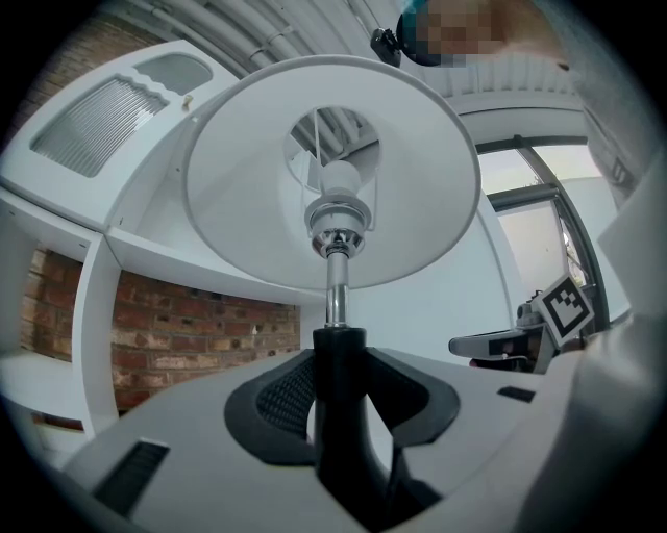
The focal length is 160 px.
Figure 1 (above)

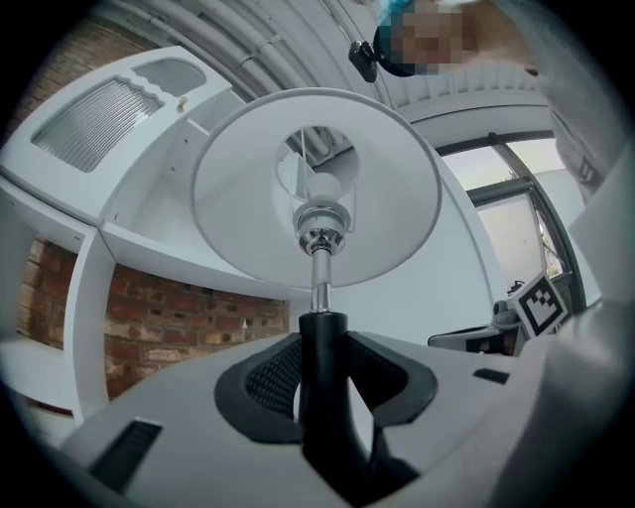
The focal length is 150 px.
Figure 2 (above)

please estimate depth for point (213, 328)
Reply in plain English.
The camera is 17.7 inches from point (213, 328).
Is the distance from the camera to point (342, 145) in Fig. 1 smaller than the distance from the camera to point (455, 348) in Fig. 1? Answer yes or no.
No
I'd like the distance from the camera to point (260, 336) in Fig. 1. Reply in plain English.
Approximately 23.4 inches.
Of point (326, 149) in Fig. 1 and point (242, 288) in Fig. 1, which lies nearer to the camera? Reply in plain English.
That's point (242, 288) in Fig. 1.
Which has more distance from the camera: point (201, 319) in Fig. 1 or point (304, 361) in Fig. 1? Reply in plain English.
Point (201, 319) in Fig. 1.
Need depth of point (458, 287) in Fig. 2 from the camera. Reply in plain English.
Point (458, 287) in Fig. 2 sits about 23.8 inches away.
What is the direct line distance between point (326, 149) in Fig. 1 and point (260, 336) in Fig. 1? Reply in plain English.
Straight line: 58.8 inches.
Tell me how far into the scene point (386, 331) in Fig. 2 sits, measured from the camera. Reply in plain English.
Depth: 29.2 inches.
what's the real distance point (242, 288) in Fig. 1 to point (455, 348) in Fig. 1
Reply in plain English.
My estimate is 18.6 inches.
